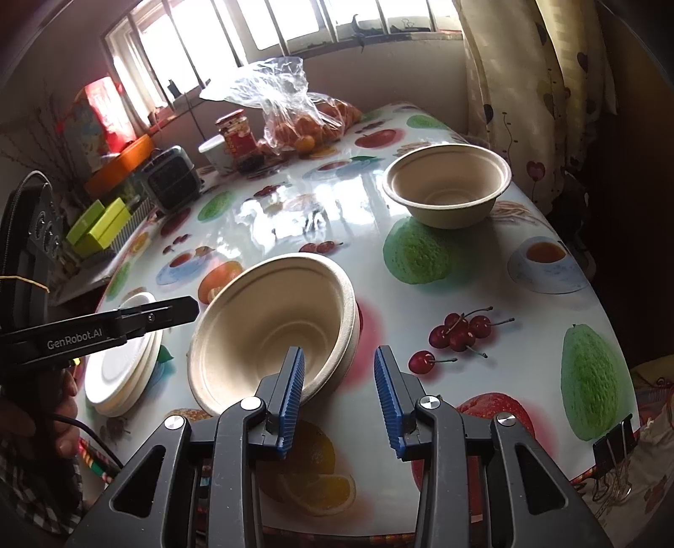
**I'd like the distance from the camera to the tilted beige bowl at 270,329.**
around 20.3 cm

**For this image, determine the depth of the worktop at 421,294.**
around 20.6 cm

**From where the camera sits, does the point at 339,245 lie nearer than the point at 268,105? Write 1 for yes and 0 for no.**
1

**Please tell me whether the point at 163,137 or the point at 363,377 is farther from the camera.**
the point at 163,137

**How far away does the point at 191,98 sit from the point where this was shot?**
around 56.4 cm

